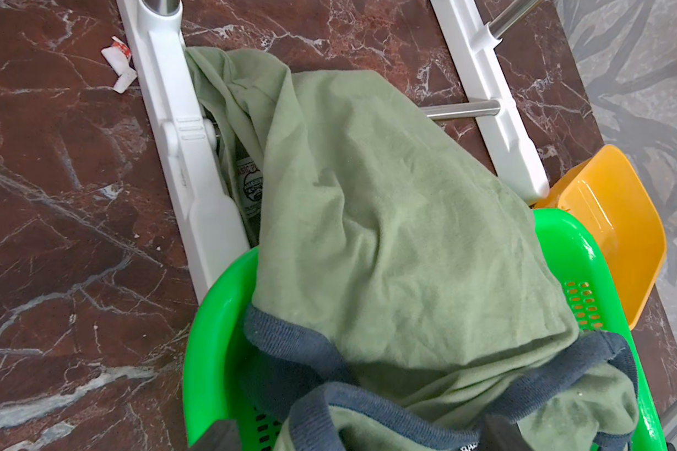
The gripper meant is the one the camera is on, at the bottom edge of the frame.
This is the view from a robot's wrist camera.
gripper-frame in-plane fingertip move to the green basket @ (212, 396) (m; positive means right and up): (-0.065, -0.049)
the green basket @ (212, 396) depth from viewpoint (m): 0.165
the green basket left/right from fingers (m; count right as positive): -0.065
